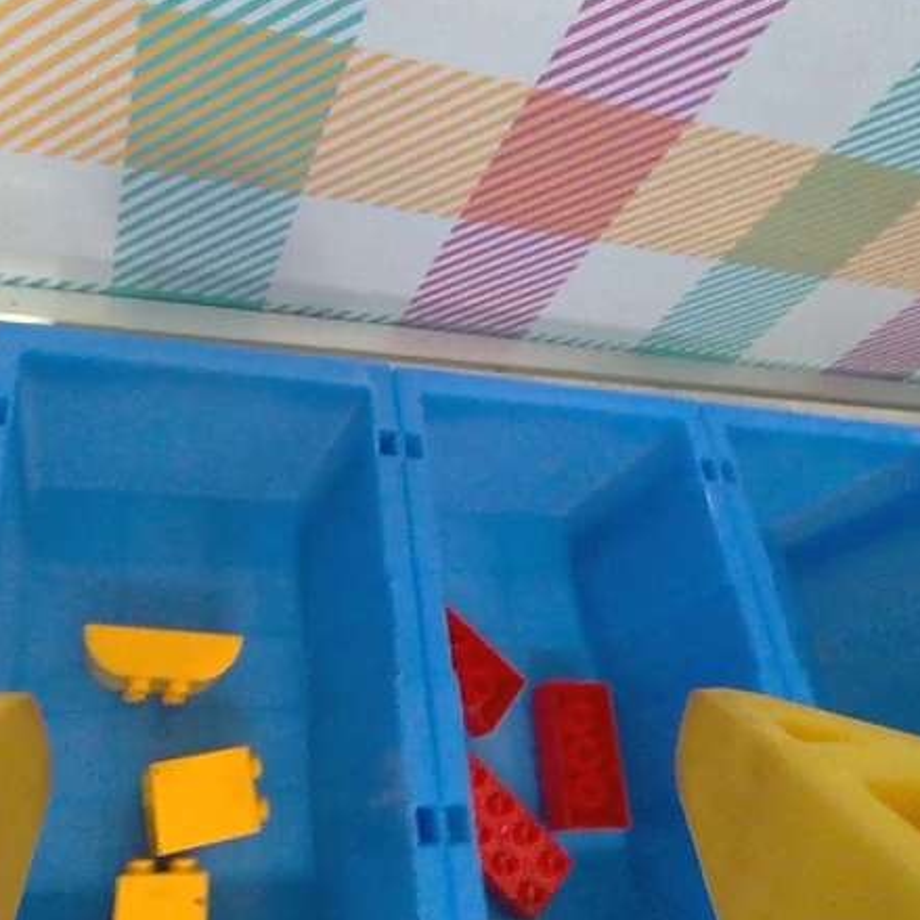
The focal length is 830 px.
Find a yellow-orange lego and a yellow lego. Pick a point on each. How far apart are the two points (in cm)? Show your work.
Yellow-orange lego: pixel (141, 663), depth ≈ 32.9 cm
Yellow lego: pixel (202, 799), depth ≈ 30.9 cm
Gap in the image plane ≈ 5.4 cm
Depth gap = 32.9 - 30.9 = 2.0 cm
Distance = √(gap in the image plane² + depth gap²) = √(5.4² + 2.0²) = 5.8 cm
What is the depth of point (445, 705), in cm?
27.6
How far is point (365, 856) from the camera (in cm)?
28.2
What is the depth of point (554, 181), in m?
0.428
